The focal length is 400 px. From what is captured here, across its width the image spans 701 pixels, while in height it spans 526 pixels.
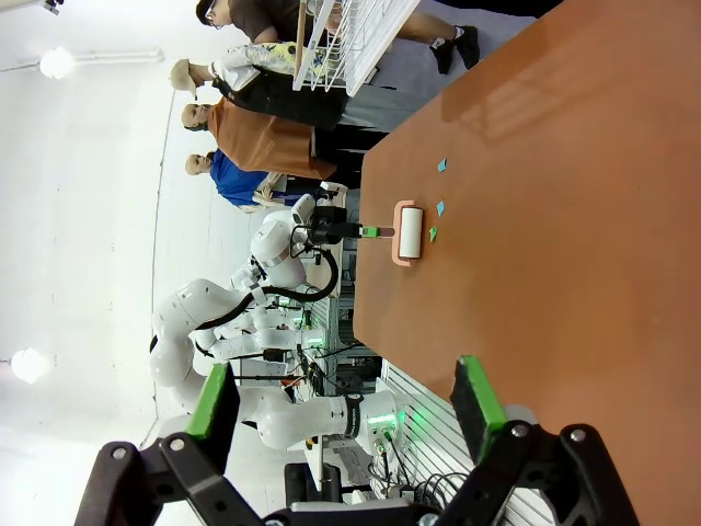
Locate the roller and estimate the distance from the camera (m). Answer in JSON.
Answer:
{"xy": [411, 233], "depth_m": 0.839}

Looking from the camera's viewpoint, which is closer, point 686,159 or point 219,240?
point 686,159

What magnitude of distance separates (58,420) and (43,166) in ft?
7.899

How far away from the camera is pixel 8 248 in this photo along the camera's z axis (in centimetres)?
273.4

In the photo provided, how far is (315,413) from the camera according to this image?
39.77 inches

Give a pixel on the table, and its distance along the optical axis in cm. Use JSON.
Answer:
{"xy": [569, 219], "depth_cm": 44.1}

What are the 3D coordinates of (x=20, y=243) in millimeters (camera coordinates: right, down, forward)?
(-3095, -252, 2776)

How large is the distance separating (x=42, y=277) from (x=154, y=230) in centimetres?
122.9

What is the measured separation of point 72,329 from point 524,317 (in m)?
3.692

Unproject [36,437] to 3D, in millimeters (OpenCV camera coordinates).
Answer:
(-3086, 1637, 2747)

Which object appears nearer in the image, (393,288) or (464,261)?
(464,261)

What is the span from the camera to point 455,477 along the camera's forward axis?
2.460 ft

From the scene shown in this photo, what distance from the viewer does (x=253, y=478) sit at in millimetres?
2944

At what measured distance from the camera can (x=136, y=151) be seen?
3.105 metres

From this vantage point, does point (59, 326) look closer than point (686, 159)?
No

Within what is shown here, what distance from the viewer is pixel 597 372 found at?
0.374 metres

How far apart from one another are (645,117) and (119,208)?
11.960ft

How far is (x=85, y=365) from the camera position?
2.967m

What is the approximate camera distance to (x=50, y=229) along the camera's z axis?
2.871 metres
